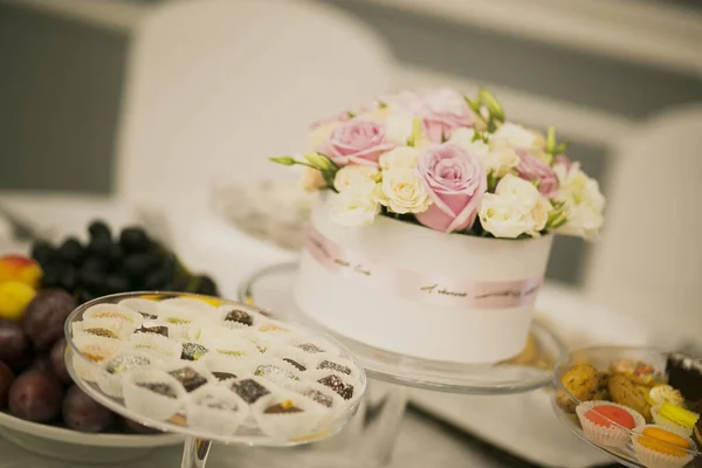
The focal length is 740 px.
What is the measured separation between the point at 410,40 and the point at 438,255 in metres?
1.71

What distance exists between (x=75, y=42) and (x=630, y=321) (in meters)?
2.04

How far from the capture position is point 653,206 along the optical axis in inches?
80.5

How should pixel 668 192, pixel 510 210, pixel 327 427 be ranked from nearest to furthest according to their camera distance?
pixel 327 427 < pixel 510 210 < pixel 668 192

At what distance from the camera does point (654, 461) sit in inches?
28.4

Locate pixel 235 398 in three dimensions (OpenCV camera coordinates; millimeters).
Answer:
(-95, 135, 608)

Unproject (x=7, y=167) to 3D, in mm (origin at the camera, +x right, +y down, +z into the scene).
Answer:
(-1223, -235, 2631)

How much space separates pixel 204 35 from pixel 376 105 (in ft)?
4.22

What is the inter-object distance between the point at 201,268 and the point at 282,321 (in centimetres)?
47

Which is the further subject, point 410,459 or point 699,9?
point 699,9

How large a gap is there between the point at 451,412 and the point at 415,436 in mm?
66

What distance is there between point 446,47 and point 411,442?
1.61m

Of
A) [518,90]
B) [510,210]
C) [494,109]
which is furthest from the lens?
[518,90]

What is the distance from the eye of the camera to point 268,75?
2107mm

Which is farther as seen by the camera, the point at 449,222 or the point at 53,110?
the point at 53,110

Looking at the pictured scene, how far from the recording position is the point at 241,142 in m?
2.13

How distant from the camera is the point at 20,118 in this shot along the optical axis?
259cm

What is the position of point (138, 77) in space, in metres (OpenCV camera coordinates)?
(-0.61, -0.45, 2.12)

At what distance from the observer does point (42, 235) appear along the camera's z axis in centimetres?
132

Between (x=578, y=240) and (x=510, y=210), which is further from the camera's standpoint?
(x=578, y=240)

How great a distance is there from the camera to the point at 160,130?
7.02 feet

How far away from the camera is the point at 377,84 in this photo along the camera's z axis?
2.03m

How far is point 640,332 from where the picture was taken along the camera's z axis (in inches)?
49.9
